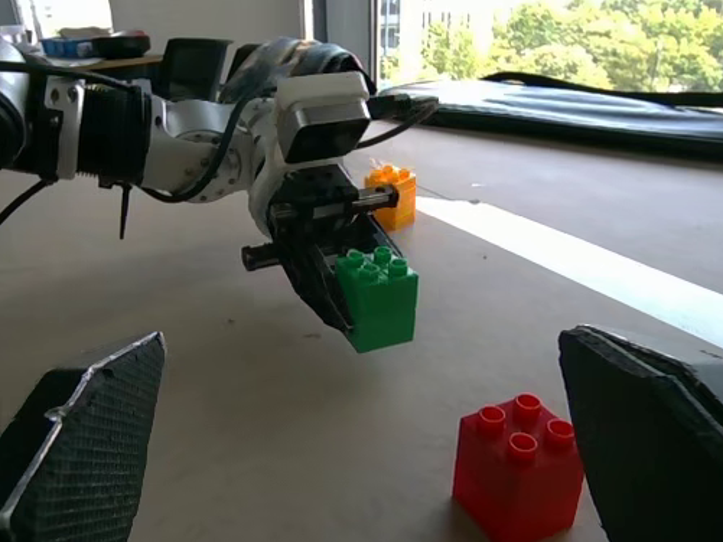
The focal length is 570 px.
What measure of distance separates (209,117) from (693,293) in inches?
12.55

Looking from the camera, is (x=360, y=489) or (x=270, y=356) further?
(x=270, y=356)

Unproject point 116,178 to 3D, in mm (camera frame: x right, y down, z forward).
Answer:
(-157, -60, 356)

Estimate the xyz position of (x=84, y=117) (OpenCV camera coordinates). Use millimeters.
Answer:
(-165, -92, 331)

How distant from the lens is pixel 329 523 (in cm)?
19.9

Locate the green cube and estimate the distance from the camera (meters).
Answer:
(380, 297), 0.271 meters

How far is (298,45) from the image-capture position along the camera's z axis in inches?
45.97

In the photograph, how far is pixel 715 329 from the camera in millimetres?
324

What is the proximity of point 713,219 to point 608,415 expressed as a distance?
46.4cm

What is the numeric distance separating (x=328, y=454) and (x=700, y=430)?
0.585ft

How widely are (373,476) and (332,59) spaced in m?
0.990

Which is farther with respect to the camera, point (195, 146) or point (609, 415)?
point (195, 146)

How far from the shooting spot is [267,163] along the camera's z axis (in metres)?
0.322

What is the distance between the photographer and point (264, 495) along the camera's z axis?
209 mm

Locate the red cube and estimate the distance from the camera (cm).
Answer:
[518, 473], 17.7 cm

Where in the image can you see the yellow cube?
(404,211)

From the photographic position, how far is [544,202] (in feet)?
1.695

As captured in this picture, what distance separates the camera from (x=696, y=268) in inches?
15.51

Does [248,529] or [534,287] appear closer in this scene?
[248,529]

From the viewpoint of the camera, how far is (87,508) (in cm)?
6.7
